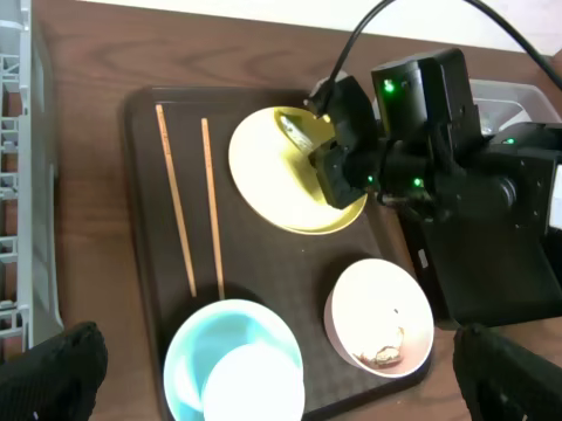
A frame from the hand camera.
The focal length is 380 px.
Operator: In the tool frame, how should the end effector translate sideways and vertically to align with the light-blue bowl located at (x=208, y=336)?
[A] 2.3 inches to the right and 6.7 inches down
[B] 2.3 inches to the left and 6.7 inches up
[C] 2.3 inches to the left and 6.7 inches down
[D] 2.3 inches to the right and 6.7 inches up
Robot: [C]
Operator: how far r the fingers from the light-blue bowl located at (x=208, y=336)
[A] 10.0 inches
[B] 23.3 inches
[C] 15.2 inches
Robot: [A]
